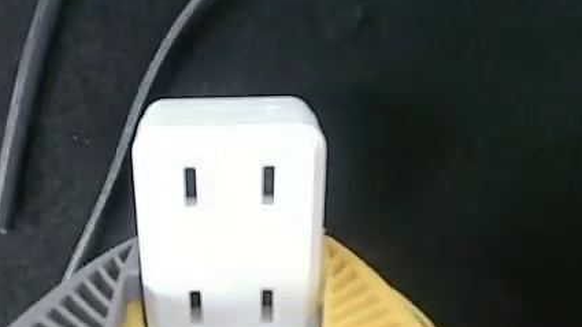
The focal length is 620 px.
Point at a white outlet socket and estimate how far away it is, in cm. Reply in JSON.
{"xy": [229, 240], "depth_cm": 10.8}
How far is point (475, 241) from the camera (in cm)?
13.4
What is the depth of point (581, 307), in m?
0.134
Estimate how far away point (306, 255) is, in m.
0.108
